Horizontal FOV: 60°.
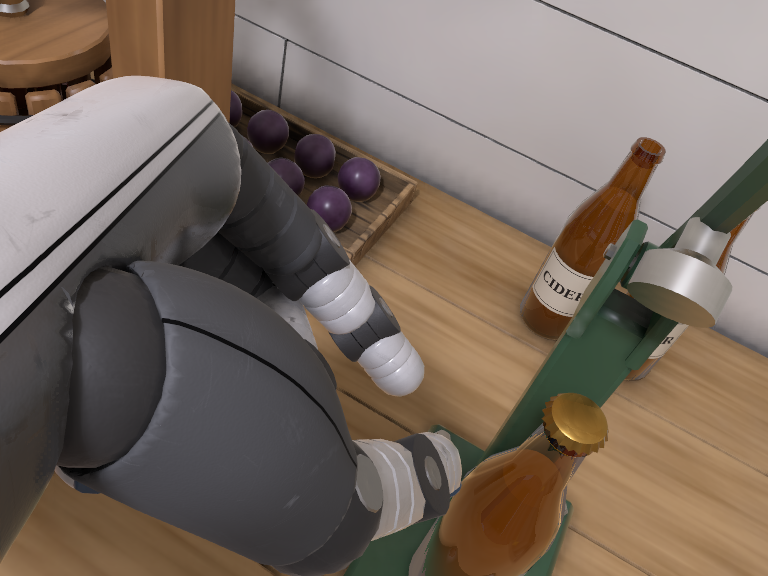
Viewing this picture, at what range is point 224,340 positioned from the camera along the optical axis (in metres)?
0.11

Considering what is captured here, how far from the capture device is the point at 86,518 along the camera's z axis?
0.46 meters

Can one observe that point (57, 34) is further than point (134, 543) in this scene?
No

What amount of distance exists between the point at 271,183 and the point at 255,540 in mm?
99

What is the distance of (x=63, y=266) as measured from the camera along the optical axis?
95 mm

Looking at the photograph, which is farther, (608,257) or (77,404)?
(608,257)

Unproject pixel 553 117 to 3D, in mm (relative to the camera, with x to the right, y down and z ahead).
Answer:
(172, -173, 679)

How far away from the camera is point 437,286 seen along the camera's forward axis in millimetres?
679

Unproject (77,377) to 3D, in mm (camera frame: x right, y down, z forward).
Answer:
(-43, 12, 93)

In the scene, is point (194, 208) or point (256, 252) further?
point (256, 252)

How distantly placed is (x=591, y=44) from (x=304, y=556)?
0.60m

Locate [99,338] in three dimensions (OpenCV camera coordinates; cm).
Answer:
(-4.0, 0.7, 9.5)

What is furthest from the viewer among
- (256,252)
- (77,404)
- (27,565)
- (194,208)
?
(27,565)

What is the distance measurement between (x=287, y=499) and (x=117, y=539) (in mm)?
392

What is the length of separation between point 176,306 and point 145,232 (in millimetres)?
20

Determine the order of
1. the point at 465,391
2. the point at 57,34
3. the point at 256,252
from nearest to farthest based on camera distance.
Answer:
the point at 256,252, the point at 57,34, the point at 465,391

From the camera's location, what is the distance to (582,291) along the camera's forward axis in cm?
60.6

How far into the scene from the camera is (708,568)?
532 millimetres

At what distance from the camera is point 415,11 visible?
68.2 centimetres

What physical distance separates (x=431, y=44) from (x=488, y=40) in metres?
0.06

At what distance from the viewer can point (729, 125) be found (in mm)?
604

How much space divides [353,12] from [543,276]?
1.144ft

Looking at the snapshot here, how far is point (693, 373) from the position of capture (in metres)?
0.67
